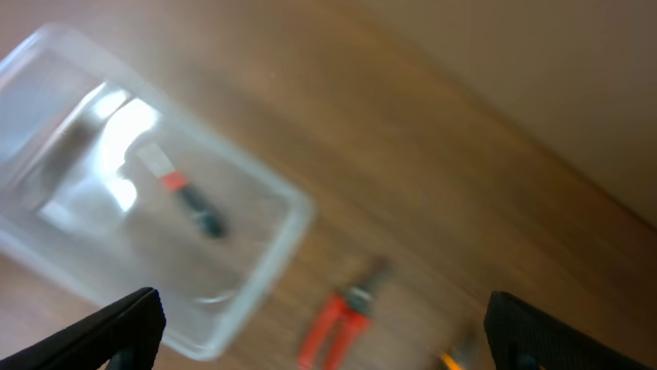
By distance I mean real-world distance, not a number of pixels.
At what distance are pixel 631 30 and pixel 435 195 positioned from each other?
0.851 feet

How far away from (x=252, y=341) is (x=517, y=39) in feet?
1.522

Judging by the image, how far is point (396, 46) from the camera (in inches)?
18.89

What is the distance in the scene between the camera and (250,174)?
0.429 metres

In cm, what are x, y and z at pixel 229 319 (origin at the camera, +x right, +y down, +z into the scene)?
(-11.7, 16.5, 40.4)

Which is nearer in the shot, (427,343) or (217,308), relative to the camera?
(217,308)

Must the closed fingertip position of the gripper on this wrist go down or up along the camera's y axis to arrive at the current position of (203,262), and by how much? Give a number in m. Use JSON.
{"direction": "down", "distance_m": 0.062}

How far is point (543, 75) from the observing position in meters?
0.386

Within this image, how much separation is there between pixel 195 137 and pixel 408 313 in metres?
0.360

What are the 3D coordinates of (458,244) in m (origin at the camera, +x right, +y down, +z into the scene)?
(0.186, 0.084, 0.464)

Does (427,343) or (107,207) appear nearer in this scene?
(107,207)

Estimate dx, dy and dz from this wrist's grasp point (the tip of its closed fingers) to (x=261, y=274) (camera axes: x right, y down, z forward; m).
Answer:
(-0.080, 0.079, 0.322)

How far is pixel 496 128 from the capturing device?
496 mm

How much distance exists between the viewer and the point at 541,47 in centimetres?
35.5

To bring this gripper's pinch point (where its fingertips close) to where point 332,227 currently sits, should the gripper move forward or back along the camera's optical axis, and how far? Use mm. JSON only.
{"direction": "forward", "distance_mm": 344}

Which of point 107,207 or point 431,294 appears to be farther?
point 431,294

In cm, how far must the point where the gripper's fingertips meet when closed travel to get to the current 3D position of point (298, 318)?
35.1

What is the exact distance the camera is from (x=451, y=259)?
460 mm

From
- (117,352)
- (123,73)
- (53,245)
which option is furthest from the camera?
(123,73)

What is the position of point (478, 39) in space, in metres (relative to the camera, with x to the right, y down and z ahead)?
(0.182, -0.171, 0.392)

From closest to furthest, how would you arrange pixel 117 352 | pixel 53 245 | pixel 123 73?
1. pixel 117 352
2. pixel 53 245
3. pixel 123 73

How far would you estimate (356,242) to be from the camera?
44.1cm

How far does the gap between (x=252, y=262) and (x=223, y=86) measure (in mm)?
231

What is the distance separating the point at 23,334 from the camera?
36.8cm

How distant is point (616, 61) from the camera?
1.063 feet

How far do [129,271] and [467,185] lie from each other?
45.6 centimetres

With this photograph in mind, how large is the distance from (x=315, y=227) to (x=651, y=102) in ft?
1.277
